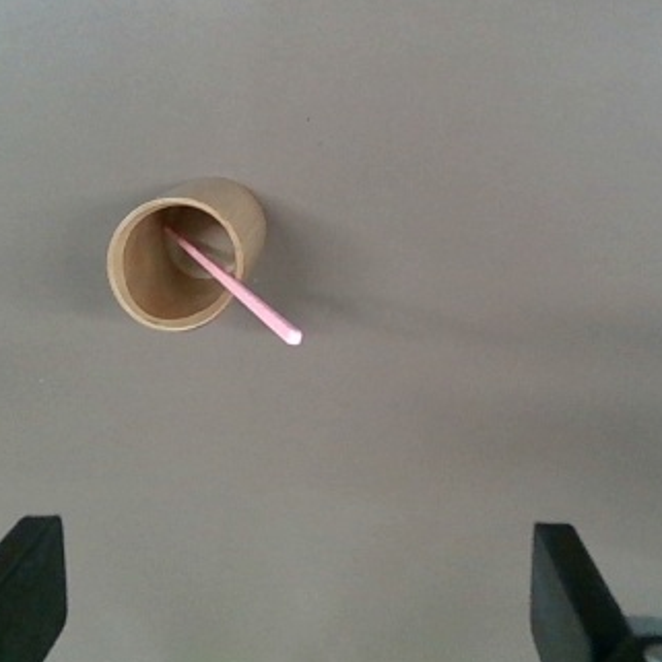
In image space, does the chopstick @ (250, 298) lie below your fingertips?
No.
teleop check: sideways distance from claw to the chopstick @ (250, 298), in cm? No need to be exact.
Left by 5 centimeters.
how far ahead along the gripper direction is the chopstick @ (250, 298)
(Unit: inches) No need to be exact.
11 inches.
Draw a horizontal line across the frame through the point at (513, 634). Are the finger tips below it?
No.
